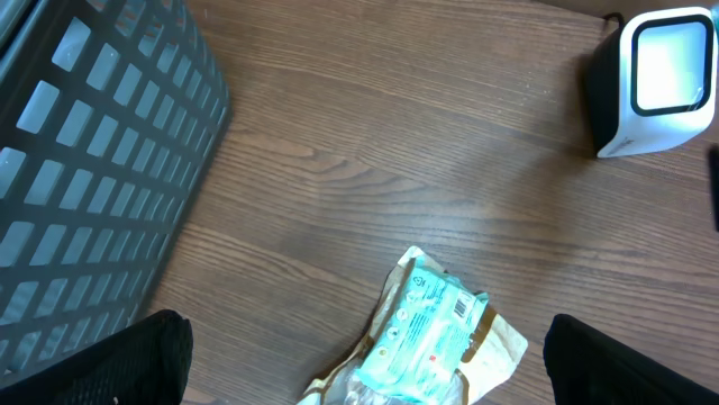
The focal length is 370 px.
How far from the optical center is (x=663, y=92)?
339 millimetres

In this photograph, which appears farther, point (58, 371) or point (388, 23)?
point (388, 23)

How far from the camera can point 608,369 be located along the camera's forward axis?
7.1cm

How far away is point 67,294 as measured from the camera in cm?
25.0

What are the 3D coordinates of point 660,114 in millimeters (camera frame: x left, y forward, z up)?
(-282, 341, 85)

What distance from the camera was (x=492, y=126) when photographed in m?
0.414

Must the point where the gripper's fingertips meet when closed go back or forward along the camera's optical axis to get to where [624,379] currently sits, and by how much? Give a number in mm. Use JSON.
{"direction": "back", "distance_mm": 29}

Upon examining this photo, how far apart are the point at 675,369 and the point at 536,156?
0.255 metres

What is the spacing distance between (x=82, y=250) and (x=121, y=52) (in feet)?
0.443

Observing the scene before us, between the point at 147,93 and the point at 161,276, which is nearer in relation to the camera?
the point at 147,93

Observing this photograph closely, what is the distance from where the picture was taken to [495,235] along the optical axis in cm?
39.5

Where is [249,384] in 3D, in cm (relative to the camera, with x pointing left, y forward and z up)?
(11.7, 38.2, -19.0)

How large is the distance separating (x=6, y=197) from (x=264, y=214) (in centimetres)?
24.0

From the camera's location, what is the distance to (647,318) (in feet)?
1.229

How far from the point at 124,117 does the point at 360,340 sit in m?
0.292

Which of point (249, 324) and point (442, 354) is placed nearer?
point (442, 354)

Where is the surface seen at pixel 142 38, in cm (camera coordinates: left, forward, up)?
(14.2, 23.3, 10.7)

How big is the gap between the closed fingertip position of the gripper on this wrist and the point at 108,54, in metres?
0.223

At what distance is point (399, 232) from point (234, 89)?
0.259m

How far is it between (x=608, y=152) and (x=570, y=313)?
0.575 ft

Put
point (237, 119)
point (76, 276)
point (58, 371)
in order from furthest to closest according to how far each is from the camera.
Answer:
1. point (237, 119)
2. point (76, 276)
3. point (58, 371)

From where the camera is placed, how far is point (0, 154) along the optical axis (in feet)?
0.556

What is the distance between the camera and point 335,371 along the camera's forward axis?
1.170ft

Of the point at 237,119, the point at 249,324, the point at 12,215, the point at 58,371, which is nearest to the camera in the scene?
the point at 58,371

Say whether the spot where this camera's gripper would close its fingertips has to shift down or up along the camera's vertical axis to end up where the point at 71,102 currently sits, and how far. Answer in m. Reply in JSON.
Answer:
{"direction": "up", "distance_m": 0.089}

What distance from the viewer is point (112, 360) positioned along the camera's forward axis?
7.0cm

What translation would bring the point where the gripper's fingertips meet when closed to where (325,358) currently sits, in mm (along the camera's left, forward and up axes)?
(37, 287, -128)
